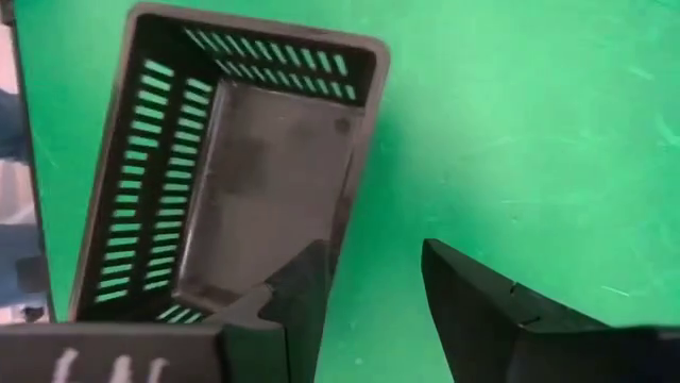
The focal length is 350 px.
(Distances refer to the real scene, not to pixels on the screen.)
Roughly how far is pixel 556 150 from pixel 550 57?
4.2 cm

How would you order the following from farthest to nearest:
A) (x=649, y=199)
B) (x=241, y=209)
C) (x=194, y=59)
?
(x=241, y=209) > (x=194, y=59) > (x=649, y=199)

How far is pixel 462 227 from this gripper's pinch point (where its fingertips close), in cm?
7.3

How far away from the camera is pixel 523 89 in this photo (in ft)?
0.51

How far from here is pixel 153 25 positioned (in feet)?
0.48

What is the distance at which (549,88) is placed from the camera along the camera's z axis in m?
0.15

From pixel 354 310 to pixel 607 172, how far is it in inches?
5.22

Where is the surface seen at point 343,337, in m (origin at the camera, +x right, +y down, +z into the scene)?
(0.002, 0.076, 0.182)

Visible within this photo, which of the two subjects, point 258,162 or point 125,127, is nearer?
point 125,127

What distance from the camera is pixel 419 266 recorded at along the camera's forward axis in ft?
0.56

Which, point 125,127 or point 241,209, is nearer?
point 125,127

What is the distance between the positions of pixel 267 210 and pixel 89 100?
0.16m

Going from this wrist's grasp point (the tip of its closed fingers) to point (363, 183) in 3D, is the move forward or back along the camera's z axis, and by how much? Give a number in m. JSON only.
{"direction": "forward", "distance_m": 0.069}

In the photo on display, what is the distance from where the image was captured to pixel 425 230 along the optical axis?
16.9 cm

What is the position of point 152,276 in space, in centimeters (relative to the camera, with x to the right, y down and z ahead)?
(-10.3, 4.5, 18.7)

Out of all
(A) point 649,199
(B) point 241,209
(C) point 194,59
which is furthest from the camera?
(B) point 241,209

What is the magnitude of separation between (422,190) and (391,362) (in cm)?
8.8

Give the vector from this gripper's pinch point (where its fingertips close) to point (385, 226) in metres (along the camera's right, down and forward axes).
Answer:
(0.012, -0.002, 0.066)

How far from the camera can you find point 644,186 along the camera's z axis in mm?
143

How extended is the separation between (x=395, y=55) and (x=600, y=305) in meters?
0.15

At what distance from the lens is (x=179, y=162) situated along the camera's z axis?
18.5 centimetres

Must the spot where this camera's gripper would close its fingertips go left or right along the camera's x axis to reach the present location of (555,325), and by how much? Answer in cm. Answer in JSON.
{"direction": "right", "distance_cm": 2.5}

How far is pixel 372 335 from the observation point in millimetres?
177

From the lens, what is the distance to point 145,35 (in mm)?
147

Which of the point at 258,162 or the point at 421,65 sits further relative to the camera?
the point at 258,162

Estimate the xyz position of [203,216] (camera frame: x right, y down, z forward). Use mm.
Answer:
(-81, 13, 202)
